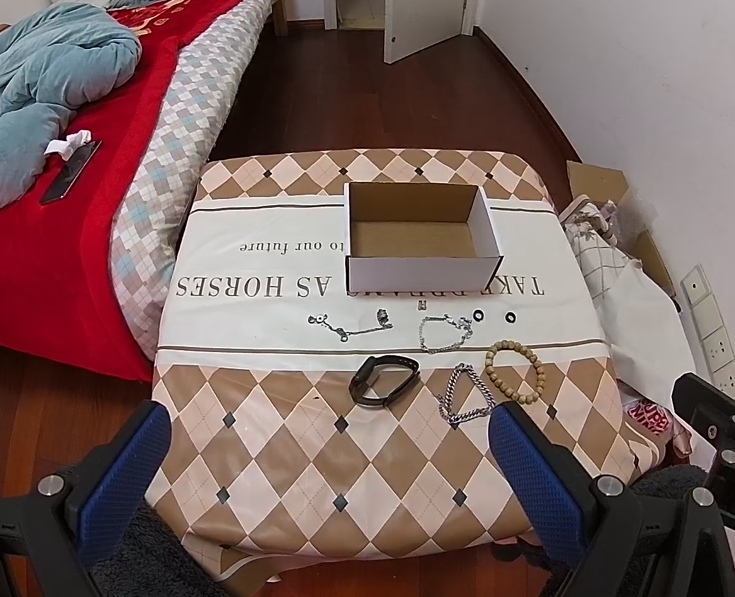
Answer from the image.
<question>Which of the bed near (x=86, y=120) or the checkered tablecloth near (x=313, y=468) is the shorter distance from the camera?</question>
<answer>The checkered tablecloth</answer>
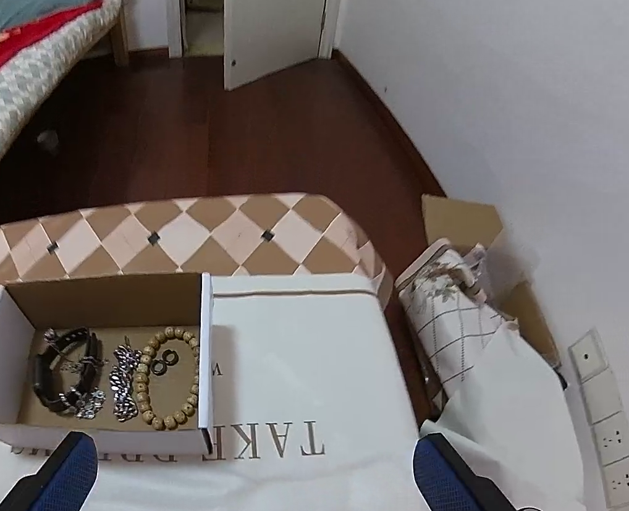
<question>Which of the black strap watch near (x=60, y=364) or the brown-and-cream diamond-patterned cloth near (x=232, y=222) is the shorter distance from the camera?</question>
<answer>The black strap watch</answer>
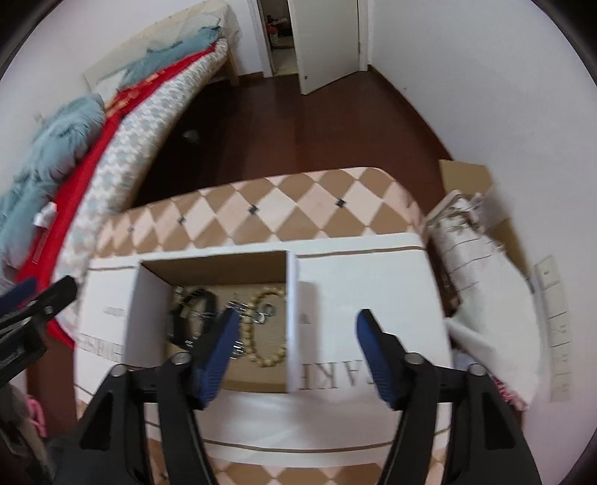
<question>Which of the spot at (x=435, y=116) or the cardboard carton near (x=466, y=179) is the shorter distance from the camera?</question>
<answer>The cardboard carton near (x=466, y=179)</answer>
